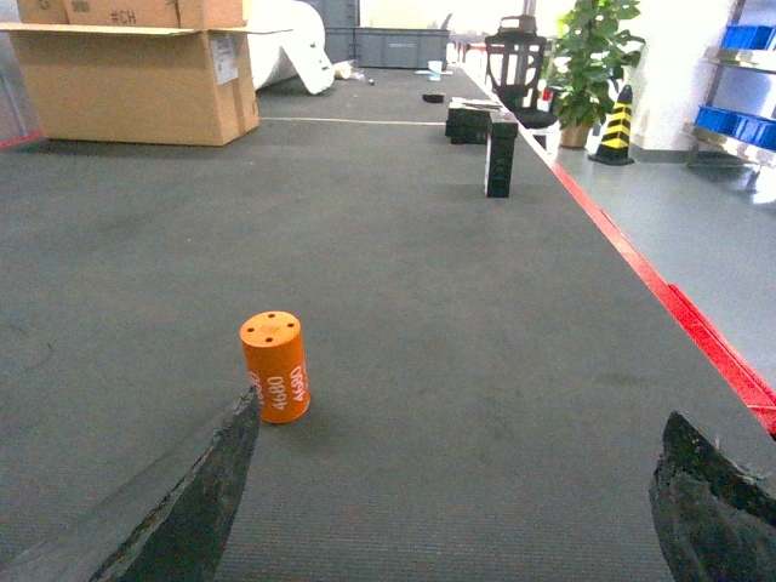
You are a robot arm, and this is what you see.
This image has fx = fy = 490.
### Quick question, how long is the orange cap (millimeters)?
90 millimeters

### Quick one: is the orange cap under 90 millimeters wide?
yes

